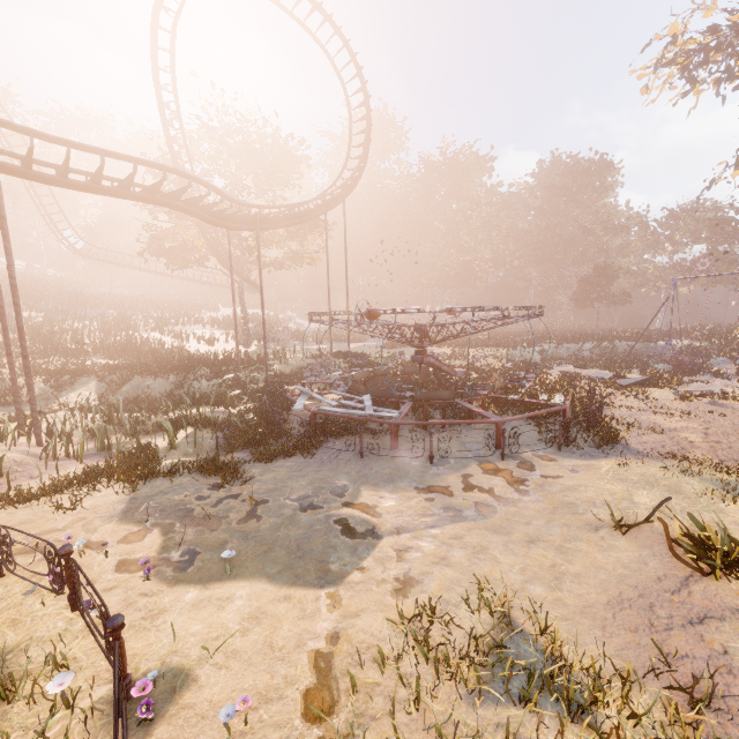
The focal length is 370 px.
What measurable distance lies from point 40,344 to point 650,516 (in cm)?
3443

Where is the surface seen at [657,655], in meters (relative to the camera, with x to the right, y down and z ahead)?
(3.32, 3.29, 4.26)

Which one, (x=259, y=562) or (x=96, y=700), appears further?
(x=259, y=562)

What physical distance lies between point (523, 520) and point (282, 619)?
478 centimetres

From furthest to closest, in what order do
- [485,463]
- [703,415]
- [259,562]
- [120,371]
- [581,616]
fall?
[120,371]
[703,415]
[485,463]
[259,562]
[581,616]

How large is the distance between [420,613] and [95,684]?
12.6ft

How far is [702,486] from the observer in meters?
8.06

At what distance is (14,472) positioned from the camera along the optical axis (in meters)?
10.0

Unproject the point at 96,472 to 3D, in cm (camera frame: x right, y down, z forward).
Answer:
(-713, 270, 965)

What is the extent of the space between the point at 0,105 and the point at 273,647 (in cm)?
5375

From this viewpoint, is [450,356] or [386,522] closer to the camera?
[386,522]

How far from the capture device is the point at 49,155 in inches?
2109

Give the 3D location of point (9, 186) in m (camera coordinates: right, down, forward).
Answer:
(-48.95, -24.90, 50.28)

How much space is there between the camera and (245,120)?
98.6ft

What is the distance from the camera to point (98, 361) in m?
25.1

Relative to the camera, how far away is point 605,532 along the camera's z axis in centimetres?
665

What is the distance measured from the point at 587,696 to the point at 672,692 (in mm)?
885

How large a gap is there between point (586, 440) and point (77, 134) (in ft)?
333

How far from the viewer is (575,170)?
191 feet

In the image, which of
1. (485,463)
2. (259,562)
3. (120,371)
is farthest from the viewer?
(120,371)

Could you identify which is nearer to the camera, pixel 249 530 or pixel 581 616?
pixel 581 616

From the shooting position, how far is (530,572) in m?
5.78

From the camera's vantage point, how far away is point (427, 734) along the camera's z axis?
11.7 ft
